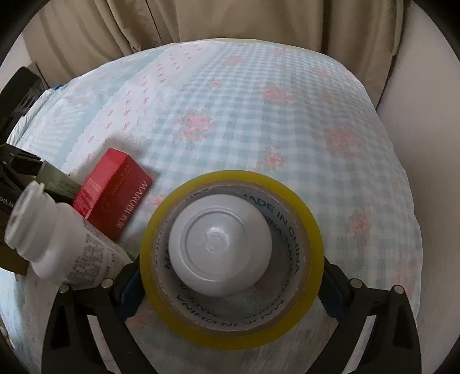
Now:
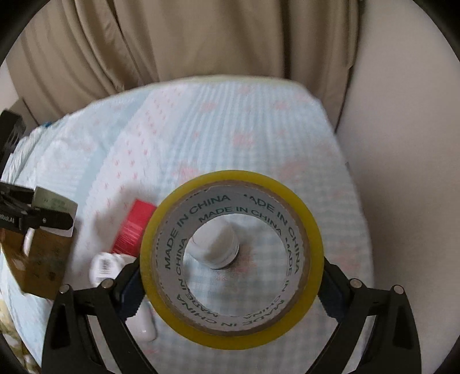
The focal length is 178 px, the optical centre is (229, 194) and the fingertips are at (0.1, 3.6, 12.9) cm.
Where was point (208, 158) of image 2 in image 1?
[227, 107]
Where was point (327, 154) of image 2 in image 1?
[379, 131]
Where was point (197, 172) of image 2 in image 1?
[209, 121]
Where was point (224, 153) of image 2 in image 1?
[250, 104]
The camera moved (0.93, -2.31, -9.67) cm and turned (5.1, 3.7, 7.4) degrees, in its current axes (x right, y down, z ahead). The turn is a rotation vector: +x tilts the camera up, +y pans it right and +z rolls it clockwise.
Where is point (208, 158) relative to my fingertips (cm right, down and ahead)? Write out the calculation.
Match in image 1: (227, 107)
Lens distortion: too large to triangulate
Estimated depth ≈ 30.1 cm
Right of the camera = (x − centre x) × depth ÷ focal length = (208 − 229) × 30.1 ÷ 178 = -3.6 cm
Down from the camera = (y − centre y) × depth ÷ focal length = (158 − 194) × 30.1 ÷ 178 = -6.1 cm
Offset = (right, down, depth) − fingertips = (-3.6, -6.1, 30.1) − (0.1, 3.6, 12.9) = (-3.7, -9.7, 17.2) cm
Would closing now pinch that exact spot? no
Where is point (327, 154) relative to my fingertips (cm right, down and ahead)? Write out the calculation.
Match in image 1: (379, 131)
Lens distortion: too large to triangulate
Estimated depth ≈ 29.3 cm
Right of the camera ≈ 18.4 cm
Down from the camera ≈ -7.5 cm
Offset = (right, down, depth) − fingertips = (18.4, -7.5, 29.3) − (0.1, 3.6, 12.9) = (18.3, -11.1, 16.4) cm
Would closing now pinch that exact spot? no
